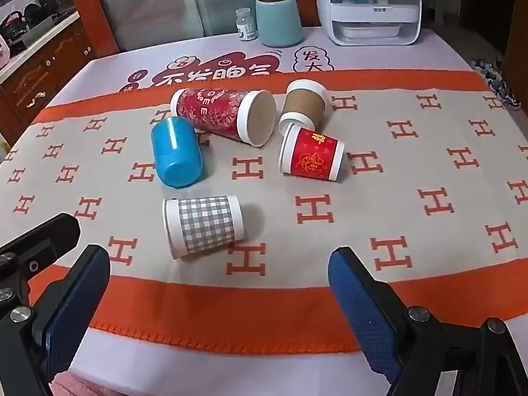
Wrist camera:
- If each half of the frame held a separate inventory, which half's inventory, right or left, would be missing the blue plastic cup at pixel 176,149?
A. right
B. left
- A. right
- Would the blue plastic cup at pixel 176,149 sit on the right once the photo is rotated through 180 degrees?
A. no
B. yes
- B. yes
